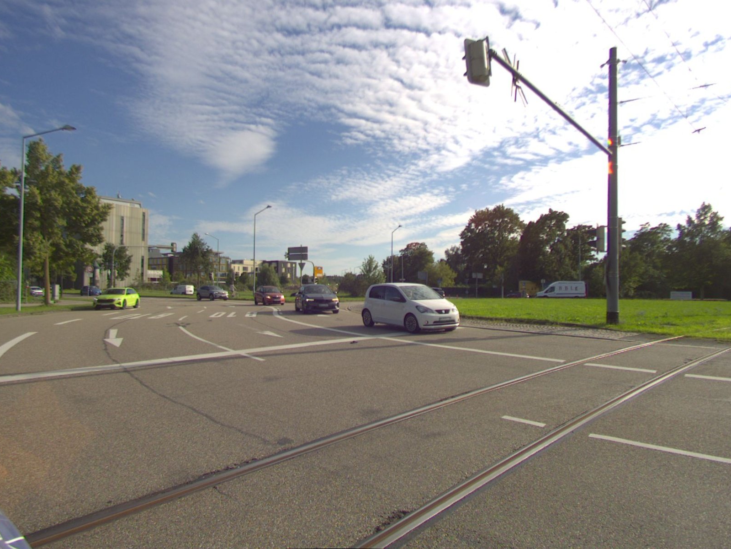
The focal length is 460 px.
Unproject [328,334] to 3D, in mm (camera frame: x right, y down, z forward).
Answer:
(-1127, 1717, 13468)

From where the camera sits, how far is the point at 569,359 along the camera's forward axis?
29.1ft

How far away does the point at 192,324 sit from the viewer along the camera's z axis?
17.1 meters

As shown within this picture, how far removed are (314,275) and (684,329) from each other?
5444cm

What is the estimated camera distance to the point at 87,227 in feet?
101

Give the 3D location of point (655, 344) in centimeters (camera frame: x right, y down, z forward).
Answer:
(674, 158, 1104)

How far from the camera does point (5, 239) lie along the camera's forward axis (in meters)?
28.0

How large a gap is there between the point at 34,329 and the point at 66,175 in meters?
17.8

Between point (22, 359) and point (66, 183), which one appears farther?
point (66, 183)

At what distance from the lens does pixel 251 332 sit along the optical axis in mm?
13830

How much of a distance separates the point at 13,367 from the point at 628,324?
15.8 meters

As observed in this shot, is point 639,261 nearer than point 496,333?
No

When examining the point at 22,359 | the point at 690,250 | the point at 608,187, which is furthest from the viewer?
the point at 690,250

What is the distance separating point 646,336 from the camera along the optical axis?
12500 mm

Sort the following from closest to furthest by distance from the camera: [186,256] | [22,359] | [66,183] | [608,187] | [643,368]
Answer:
[643,368], [22,359], [608,187], [66,183], [186,256]

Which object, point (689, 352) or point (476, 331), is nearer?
point (689, 352)

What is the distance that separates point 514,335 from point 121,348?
1029cm

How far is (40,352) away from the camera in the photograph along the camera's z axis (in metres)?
9.62

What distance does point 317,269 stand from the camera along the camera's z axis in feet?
218

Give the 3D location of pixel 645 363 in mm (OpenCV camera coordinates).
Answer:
(5057, 1557, 8584)

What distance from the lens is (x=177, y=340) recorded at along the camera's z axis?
1174cm

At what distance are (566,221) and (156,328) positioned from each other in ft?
260

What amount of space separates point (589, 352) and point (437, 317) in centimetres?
493
